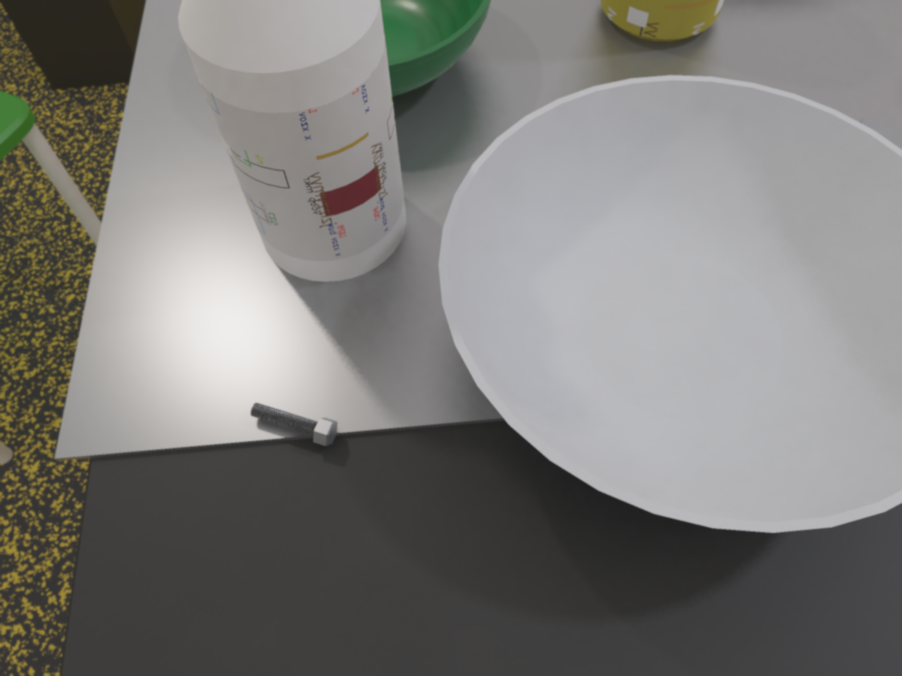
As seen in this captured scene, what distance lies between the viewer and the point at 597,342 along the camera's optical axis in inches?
11.94

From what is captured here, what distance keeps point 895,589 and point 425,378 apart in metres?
0.18

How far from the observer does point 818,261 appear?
1.017 feet

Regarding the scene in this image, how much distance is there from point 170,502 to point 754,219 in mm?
266

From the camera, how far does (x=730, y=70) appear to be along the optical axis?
0.39m

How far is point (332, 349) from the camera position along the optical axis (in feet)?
1.02

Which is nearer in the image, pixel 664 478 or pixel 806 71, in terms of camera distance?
pixel 664 478

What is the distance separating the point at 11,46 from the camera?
187.6 centimetres

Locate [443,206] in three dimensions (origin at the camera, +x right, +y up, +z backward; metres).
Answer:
(-0.003, 0.062, -0.348)

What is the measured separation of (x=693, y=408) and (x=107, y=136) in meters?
1.73

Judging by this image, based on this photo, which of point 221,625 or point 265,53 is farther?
point 221,625

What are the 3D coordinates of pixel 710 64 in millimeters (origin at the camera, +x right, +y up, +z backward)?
(137, 144, -393)

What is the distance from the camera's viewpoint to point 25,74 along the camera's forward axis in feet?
5.97

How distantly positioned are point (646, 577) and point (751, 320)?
11.6 cm

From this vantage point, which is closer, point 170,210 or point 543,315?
point 543,315

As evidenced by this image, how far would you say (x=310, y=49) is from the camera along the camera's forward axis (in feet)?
0.76

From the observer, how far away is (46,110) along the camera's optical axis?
1.75m
